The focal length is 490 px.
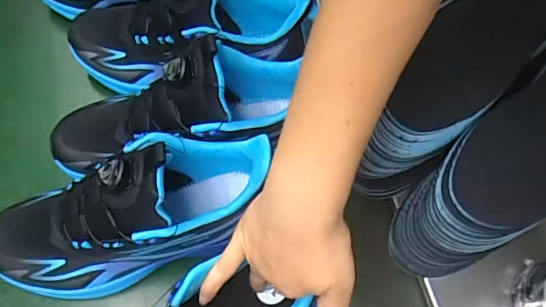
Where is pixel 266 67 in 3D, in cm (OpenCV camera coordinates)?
(-0.6, -7.8, 44.3)

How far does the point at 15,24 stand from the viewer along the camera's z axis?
572 mm

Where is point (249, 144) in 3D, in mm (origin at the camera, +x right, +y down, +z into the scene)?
(-19, -7, 391)

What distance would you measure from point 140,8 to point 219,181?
7.45 inches

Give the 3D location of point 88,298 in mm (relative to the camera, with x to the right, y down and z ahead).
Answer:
(-163, 128, 433)

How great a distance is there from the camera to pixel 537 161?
363mm

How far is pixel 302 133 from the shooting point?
0.280 meters

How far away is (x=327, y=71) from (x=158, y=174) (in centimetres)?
14.2

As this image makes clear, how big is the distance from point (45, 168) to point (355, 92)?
1.203 ft

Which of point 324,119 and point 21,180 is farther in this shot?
point 21,180

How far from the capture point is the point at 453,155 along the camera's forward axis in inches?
14.16

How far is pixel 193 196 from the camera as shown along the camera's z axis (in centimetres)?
45.1

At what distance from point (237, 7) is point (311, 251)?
0.974 feet

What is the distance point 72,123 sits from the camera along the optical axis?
45.7cm

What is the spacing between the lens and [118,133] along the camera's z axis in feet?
1.434

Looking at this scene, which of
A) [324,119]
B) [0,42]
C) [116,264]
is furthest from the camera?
[0,42]

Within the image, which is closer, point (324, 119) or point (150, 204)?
point (324, 119)

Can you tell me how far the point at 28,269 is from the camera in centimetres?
40.2

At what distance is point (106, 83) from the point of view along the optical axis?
51.7cm

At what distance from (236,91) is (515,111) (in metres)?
0.249

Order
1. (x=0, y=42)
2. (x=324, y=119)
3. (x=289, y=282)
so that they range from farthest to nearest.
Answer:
(x=0, y=42) → (x=289, y=282) → (x=324, y=119)

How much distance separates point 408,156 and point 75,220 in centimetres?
27.0

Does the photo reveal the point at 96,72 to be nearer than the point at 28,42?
Yes
